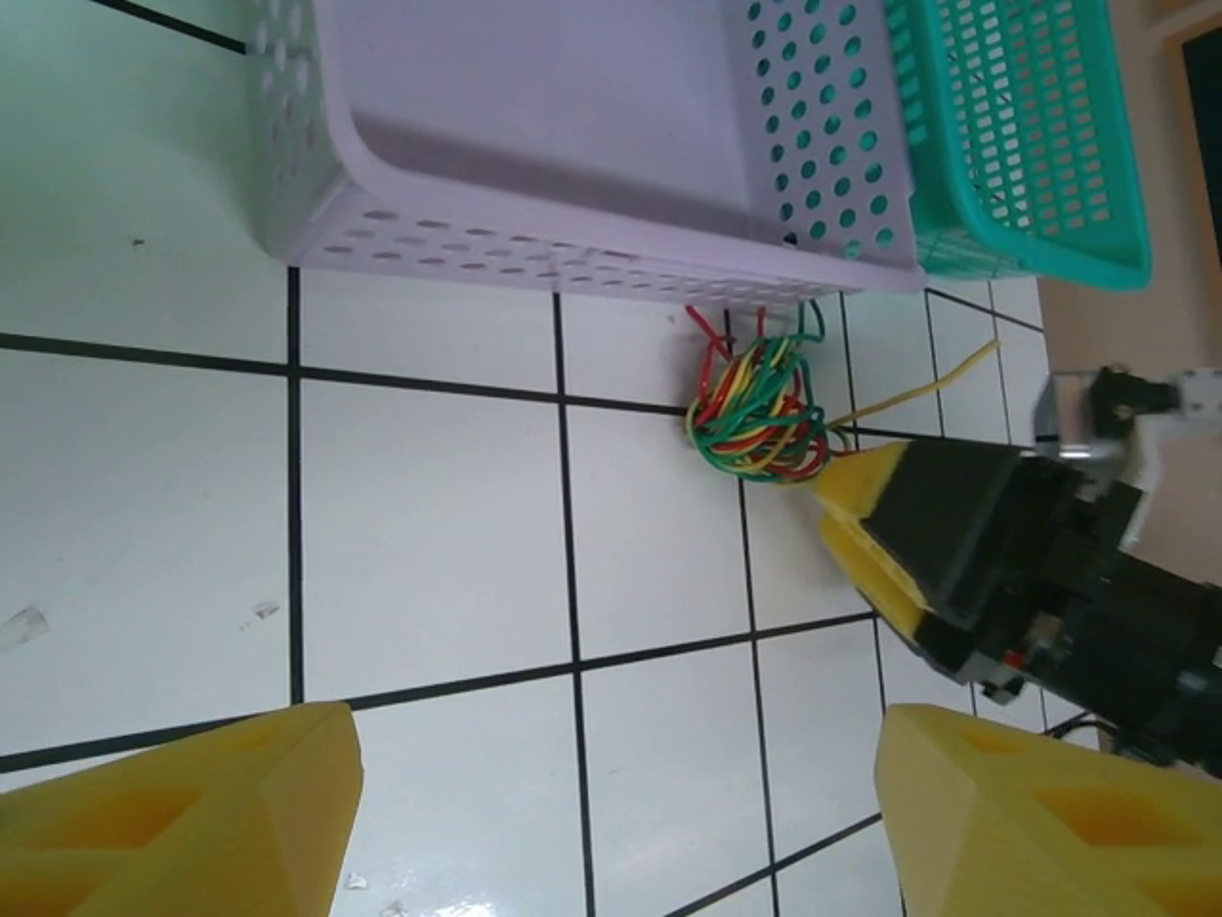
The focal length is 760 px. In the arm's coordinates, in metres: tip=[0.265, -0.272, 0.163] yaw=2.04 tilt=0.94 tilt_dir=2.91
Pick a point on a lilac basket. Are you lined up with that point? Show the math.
Lilac basket: at (707, 151)
Where the gripper would land if lowered vertically: (248, 670)
Error right in the picture: about 0.182 m
Error up in the picture: about 0.234 m
Picture right, in the arm's axes = (cos(yaw), sin(yaw)) = (cos(2.04), sin(2.04)) = (-0.452, 0.892)
Picture up, in the arm's axes = (-sin(yaw), cos(yaw)) = (-0.892, -0.452)
Move = error right * picture right + error up * picture up = 0.182 * (-0.452, 0.892) + 0.234 * (-0.892, -0.452) = (-0.291, 0.057) m
New position = tip + move = (0.265, -0.272) + (-0.291, 0.057) = (-0.026, -0.215) m
Distance to move = sqrt((-0.291)^2 + 0.057^2) = 0.297 m
Lined up (within 0.02 m)? 0.297 >= 0.02, so no
